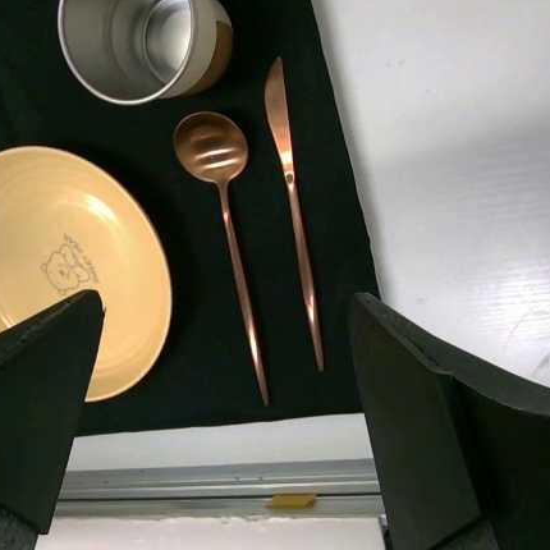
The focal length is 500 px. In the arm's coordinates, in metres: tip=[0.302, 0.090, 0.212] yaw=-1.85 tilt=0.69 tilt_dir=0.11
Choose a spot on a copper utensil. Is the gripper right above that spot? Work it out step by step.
Copper utensil: at (275, 83)
Where the gripper would land: (324, 200)
Offset right in the image ≈ -0.033 m
Offset up in the image ≈ 0.073 m
Image right, in the arm's axes = (cos(yaw), sin(yaw)) = (cos(-1.85), sin(-1.85)) = (-0.276, -0.961)
Image up, in the arm's axes = (-sin(yaw), cos(yaw)) = (0.961, -0.276)
Move = offset right × image right + offset up × image up = -0.033 × (-0.276, -0.961) + 0.073 × (0.961, -0.276) = (0.079, 0.012) m
Target = tip + move = (0.302, 0.090) + (0.079, 0.012) = (0.381, 0.102) m
Length of the move = √(0.079² + 0.012²) = 0.080 m
Lined up (within 0.02 m)? 0.080 ≥ 0.02, so no
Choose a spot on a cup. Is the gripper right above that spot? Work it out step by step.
Cup: at (145, 37)
Where the gripper would land: (324, 200)
Offset right in the image ≈ -0.117 m
Offset up in the image ≈ 0.103 m
Image right, in the arm's axes = (cos(yaw), sin(yaw)) = (cos(-1.85), sin(-1.85)) = (-0.276, -0.961)
Image up, in the arm's axes = (-sin(yaw), cos(yaw)) = (0.961, -0.276)
Move = offset right × image right + offset up × image up = -0.117 × (-0.276, -0.961) + 0.103 × (0.961, -0.276) = (0.131, 0.084) m
Target = tip + move = (0.302, 0.090) + (0.131, 0.084) = (0.433, 0.174) m
Length of the move = √(0.131² + 0.084²) = 0.156 m
Lined up (within 0.02 m)? 0.156 ≥ 0.02, so no
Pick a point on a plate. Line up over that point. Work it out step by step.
Plate: at (42, 229)
Where the gripper would land: (324, 200)
Offset right in the image ≈ -0.216 m
Offset up in the image ≈ -0.033 m
Image right, in the arm's axes = (cos(yaw), sin(yaw)) = (cos(-1.85), sin(-1.85)) = (-0.276, -0.961)
Image up, in the arm's axes = (-sin(yaw), cos(yaw)) = (0.961, -0.276)
Move = offset right × image right + offset up × image up = -0.216 × (-0.276, -0.961) + (-0.033) × (0.961, -0.276) = (0.028, 0.217) m
Target = tip + move = (0.302, 0.090) + (0.028, 0.217) = (0.330, 0.307) m
Length of the move = √(0.028² + 0.217²) = 0.219 m
Already lined up (within 0.02 m)? 0.219 ≥ 0.02, so no
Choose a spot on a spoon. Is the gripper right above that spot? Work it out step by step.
Spoon: at (210, 143)
Where the gripper would land: (324, 200)
Offset right in the image ≈ -0.073 m
Offset up in the image ≈ 0.035 m
Image right, in the arm's axes = (cos(yaw), sin(yaw)) = (cos(-1.85), sin(-1.85)) = (-0.276, -0.961)
Image up, in the arm's axes = (-sin(yaw), cos(yaw)) = (0.961, -0.276)
Move = offset right × image right + offset up × image up = -0.073 × (-0.276, -0.961) + 0.035 × (0.961, -0.276) = (0.054, 0.060) m
Target = tip + move = (0.302, 0.090) + (0.054, 0.060) = (0.356, 0.150) m
Length of the move = √(0.054² + 0.060²) = 0.081 m
Lined up (within 0.02 m)? 0.081 ≥ 0.02, so no
